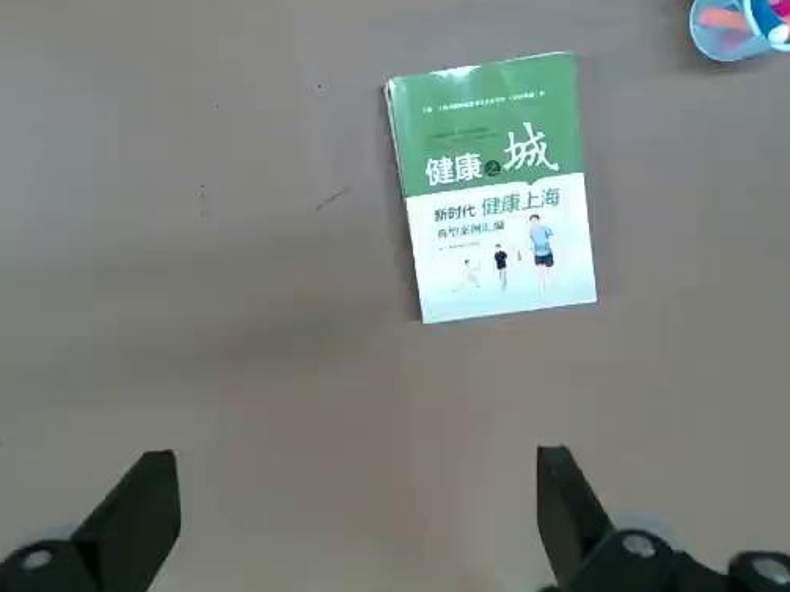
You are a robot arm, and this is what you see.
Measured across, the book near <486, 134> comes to 172 mm.
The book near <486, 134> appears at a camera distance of 574 mm.
